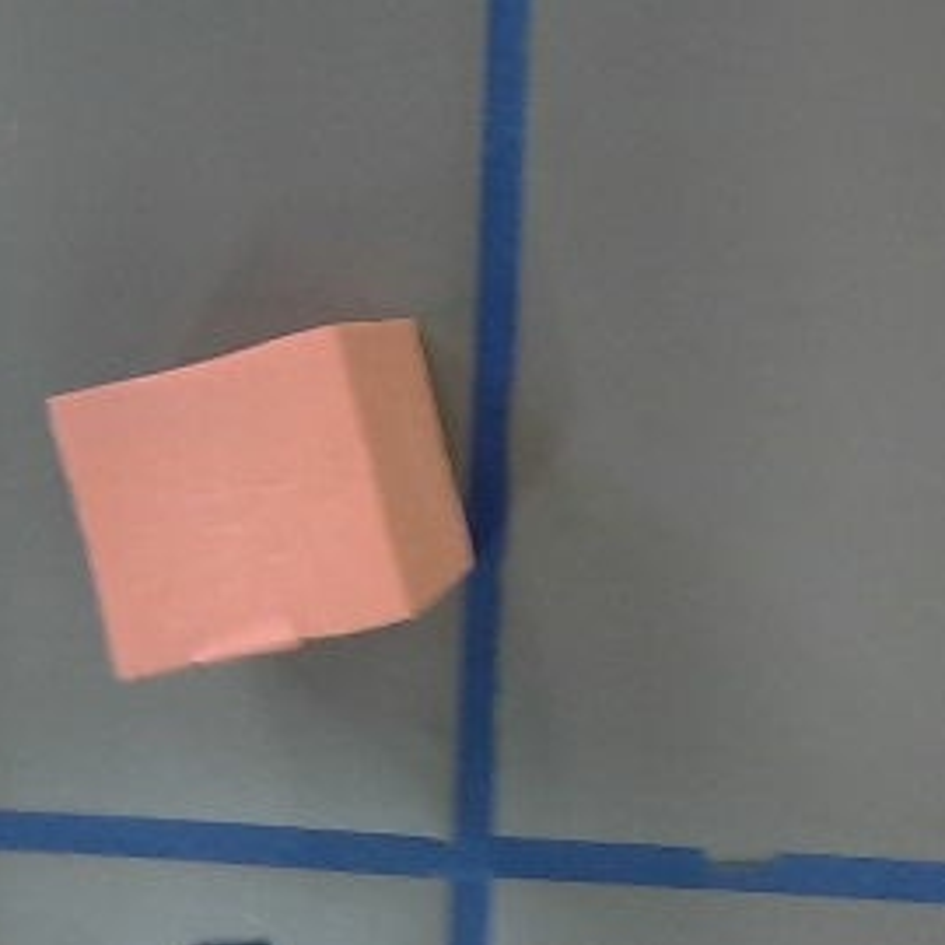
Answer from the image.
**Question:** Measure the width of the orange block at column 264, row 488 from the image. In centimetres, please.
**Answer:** 7.8 cm

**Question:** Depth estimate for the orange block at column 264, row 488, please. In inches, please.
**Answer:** 12.5 in

